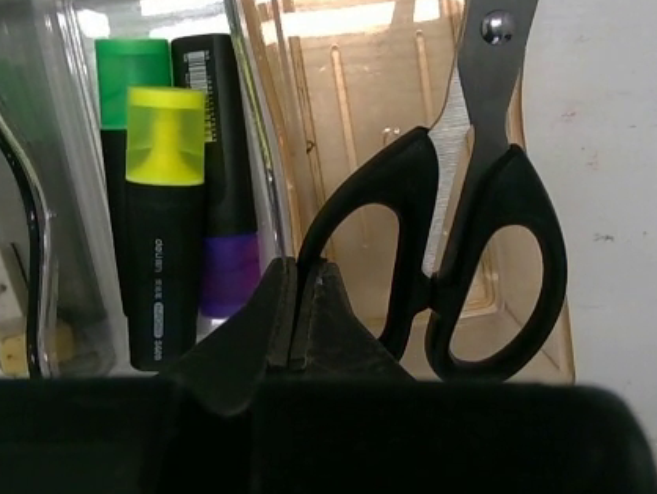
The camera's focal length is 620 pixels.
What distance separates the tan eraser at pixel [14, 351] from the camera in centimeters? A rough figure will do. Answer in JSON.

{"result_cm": 21}

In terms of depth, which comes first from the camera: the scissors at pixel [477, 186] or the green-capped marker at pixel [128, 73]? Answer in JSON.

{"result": "scissors"}

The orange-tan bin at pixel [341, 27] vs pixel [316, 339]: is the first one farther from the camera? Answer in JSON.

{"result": true}

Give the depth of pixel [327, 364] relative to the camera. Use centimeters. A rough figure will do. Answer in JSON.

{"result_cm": 9}

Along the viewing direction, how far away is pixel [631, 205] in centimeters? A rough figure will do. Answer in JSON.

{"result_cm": 24}

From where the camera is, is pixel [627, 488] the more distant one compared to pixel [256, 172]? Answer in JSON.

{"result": false}

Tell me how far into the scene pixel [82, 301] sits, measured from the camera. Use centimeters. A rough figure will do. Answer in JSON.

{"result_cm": 25}

